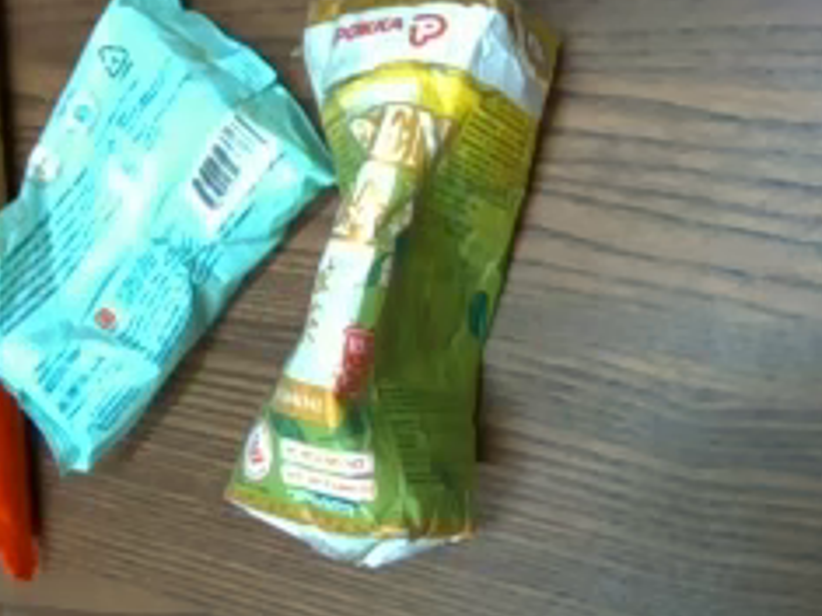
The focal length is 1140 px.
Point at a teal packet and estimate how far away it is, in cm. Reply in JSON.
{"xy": [176, 173], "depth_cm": 30.6}
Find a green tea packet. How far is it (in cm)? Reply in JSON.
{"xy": [424, 47], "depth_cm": 25.1}
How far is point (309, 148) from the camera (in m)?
0.299
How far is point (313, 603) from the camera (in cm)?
33.2
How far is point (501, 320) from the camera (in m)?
0.299
